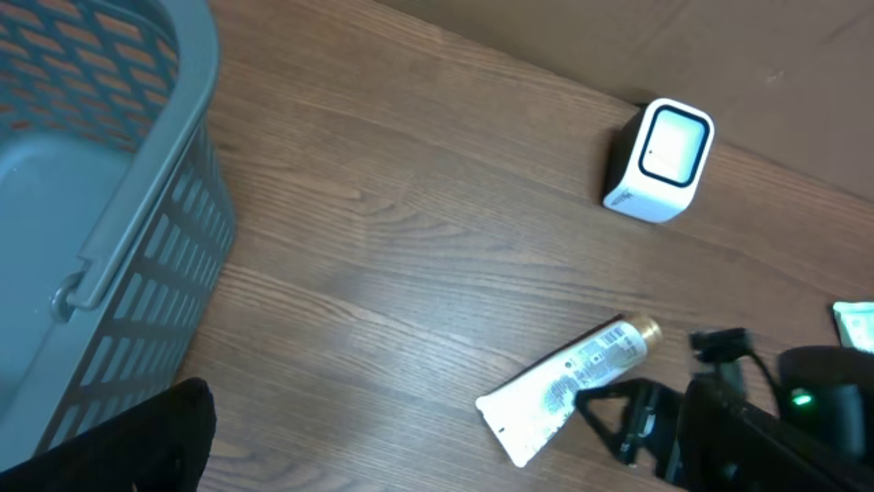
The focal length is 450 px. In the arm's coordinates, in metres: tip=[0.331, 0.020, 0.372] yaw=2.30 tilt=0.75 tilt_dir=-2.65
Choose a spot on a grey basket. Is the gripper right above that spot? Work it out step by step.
Grey basket: at (116, 212)
Spot straight below the gripper: (357, 375)
Error right in the picture ≈ -0.122 m
Error up in the picture ≈ 0.072 m
Picture right, in the arm's axes = (cos(yaw), sin(yaw)) = (cos(2.30), sin(2.30)) = (-0.666, 0.746)
Picture up, in the arm's axes = (-sin(yaw), cos(yaw)) = (-0.746, -0.666)
Move = error right · picture right + error up · picture up = -0.122 · (-0.666, 0.746) + 0.072 · (-0.746, -0.666) = (0.028, -0.139) m
Goal = tip + move = (0.331, 0.020) + (0.028, -0.139) = (0.359, -0.119) m
Distance to move = √(0.028² + (-0.139)²) = 0.142 m
Lined up (within 0.02 m)? 0.142 ≥ 0.02, so no
